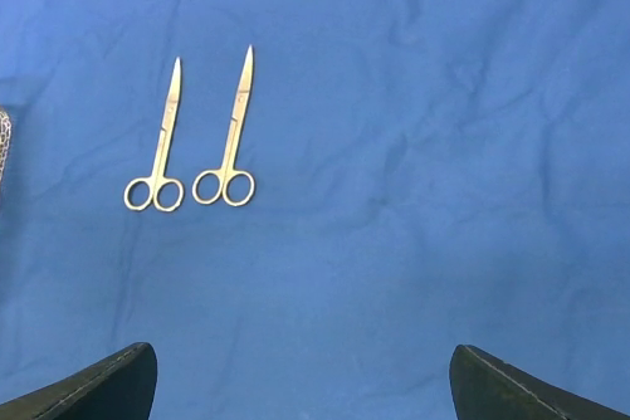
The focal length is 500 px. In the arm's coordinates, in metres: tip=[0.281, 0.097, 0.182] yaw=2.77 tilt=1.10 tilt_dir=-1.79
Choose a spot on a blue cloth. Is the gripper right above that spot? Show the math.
Blue cloth: at (477, 160)
Going straight down, the gripper lands at: (379, 371)
Gap right in the image ≈ 0.071 m
Gap up in the image ≈ 0.140 m
Image right, in the arm's axes = (cos(yaw), sin(yaw)) = (cos(2.77), sin(2.77)) = (-0.932, 0.363)
Image up, in the arm's axes = (-sin(yaw), cos(yaw)) = (-0.363, -0.932)
Move = gap right × image right + gap up × image up = 0.071 × (-0.932, 0.363) + 0.140 × (-0.363, -0.932) = (-0.117, -0.105) m
Goal = tip + move = (0.281, 0.097) + (-0.117, -0.105) = (0.164, -0.008) m
Length of the move = √((-0.117)² + (-0.105)²) = 0.157 m
Lined up (within 0.02 m)? 0.157 ≥ 0.02, so no
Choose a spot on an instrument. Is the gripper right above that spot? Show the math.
Instrument: at (156, 182)
Going straight down, the gripper lands at: (379, 371)
Gap right in the image ≈ -0.173 m
Gap up in the image ≈ 0.152 m
Image right, in the arm's axes = (cos(yaw), sin(yaw)) = (cos(2.77), sin(2.77)) = (-0.932, 0.363)
Image up, in the arm's axes = (-sin(yaw), cos(yaw)) = (-0.363, -0.932)
Move = gap right × image right + gap up × image up = -0.173 × (-0.932, 0.363) + 0.152 × (-0.363, -0.932) = (0.106, -0.204) m
Goal = tip + move = (0.281, 0.097) + (0.106, -0.204) = (0.387, -0.107) m
Length of the move = √(0.106² + (-0.204)²) = 0.230 m
Lined up (within 0.02 m)? 0.230 ≥ 0.02, so no
